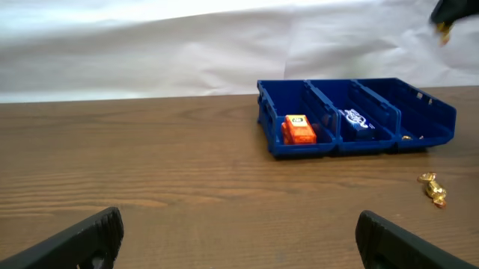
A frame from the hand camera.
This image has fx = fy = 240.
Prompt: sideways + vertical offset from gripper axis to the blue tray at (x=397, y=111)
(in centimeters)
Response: 23.4 centimeters right, 6.1 centimeters down

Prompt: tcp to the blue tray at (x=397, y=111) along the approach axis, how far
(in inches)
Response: 11.7 inches

